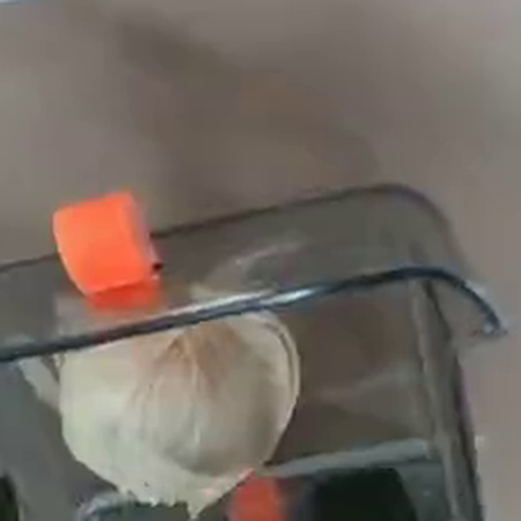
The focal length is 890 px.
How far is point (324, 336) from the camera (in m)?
0.261
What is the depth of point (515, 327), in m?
0.257
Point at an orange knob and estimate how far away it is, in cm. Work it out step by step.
Position in the image: (97, 239)
Endpoints: (93, 198), (117, 294)
Apparent size = sqrt((117 - 93)^2 + (294 - 198)^2) = 99 px
Physical size ≈ 1.9 cm
Depth = focal length * physical size / apparent size = 890 * 1.9 / 99 = 17.1 cm
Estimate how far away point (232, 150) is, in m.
0.237
